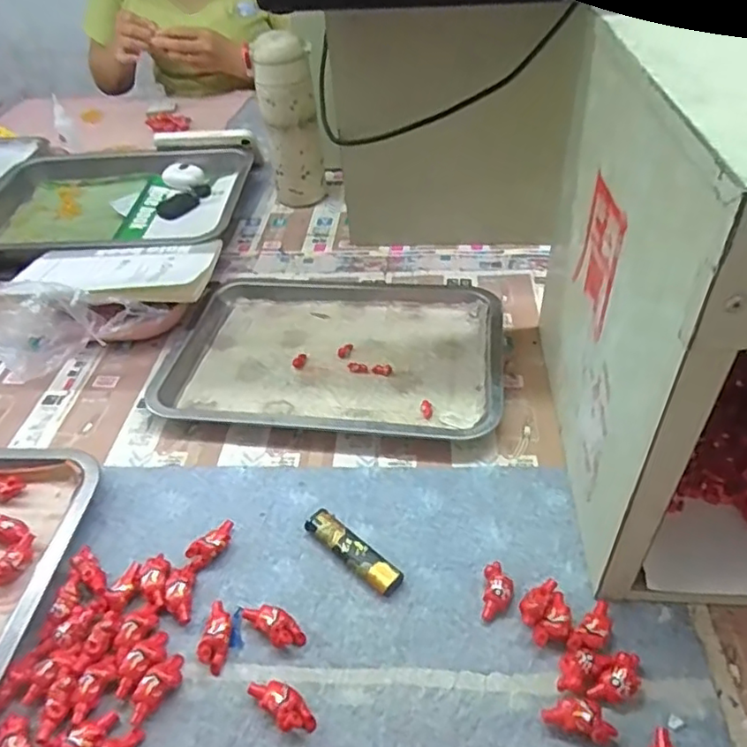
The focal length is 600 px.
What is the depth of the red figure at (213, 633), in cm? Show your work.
Endpoints: (223, 604), (203, 664)
Actual size ≈ 4.0 cm
Size in the image = √((223 − 203)² + (664 − 604)²) = 63 px
Distance from the camera = focal length × actual size / size in the image = 600 × 4.0 / 63 = 38.1 cm
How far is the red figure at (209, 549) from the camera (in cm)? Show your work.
Endpoints: (186, 564), (234, 523)
Actual size ≈ 4.5 cm
Size in the image = √((234 − 186)² + (564 − 523)²) = 63 px
Distance from the camera = focal length × actual size / size in the image = 600 × 4.5 / 63 = 42.9 cm
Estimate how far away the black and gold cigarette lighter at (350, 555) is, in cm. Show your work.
Endpoints: (310, 516), (396, 588)
Actual size ≈ 8.0 cm
Size in the image = √((396 − 310)² + (588 − 516)²) = 112 px
Distance from the camera = focal length × actual size / size in the image = 600 × 8.0 / 112 = 42.9 cm
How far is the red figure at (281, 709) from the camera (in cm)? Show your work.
Endpoints: (264, 683), (309, 733)
Actual size ≈ 3.9 cm
Size in the image = √((309 − 264)² + (733 − 683)²) = 67 px
Distance from the camera = focal length × actual size / size in the image = 600 × 3.9 / 67 = 34.9 cm
